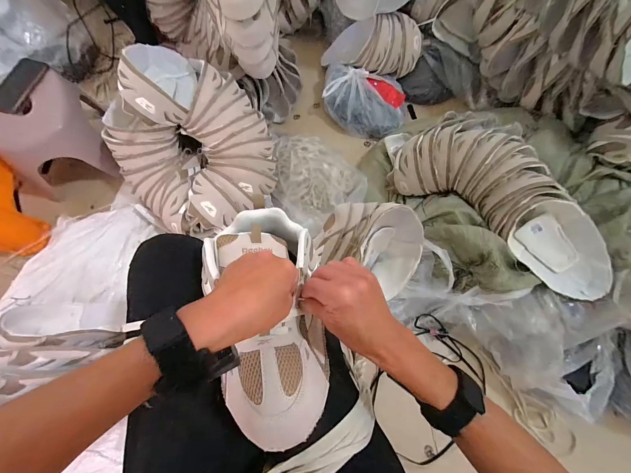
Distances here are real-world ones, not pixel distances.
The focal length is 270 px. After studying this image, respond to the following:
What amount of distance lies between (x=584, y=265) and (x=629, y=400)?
297mm

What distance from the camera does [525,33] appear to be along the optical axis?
2.238ft

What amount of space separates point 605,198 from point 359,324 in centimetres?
78.1

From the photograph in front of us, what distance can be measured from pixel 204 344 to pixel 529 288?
670mm

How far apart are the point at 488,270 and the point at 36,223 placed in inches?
47.18

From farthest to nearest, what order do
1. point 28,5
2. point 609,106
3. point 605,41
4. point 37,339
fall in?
point 28,5 > point 609,106 > point 605,41 > point 37,339

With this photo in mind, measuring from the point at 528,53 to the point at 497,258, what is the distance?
557 mm

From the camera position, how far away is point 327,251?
58.3 cm

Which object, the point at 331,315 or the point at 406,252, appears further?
the point at 406,252

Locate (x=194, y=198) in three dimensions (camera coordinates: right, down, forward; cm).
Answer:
(-25.9, -8.2, 58.1)

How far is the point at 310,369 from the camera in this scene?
27.4 centimetres

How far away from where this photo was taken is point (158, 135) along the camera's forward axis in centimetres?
65.8

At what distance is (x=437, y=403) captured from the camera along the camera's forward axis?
24.5cm

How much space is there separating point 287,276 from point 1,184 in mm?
924

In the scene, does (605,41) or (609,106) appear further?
(609,106)

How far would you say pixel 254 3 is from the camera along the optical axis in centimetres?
55.4

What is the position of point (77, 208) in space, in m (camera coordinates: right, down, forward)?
(-0.655, -0.077, 0.749)

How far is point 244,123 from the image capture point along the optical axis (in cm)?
66.1

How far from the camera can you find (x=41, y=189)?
0.783 m

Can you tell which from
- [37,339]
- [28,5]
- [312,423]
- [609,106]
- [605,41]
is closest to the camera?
[312,423]

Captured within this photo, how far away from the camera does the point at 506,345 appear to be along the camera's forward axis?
57.4cm

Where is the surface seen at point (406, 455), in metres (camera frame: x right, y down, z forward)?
(0.200, 0.481, 0.594)

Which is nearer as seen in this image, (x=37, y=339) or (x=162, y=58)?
(x=37, y=339)
